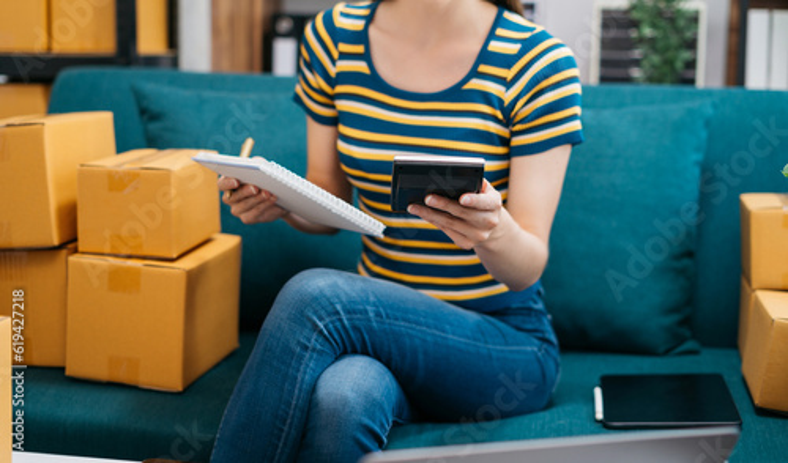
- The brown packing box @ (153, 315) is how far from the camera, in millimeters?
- Somewhere near 2188 mm.
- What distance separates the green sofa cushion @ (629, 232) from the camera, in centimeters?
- I'd estimate 240.3 cm.
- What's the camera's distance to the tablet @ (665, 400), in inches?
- Somewhere near 83.3 in.
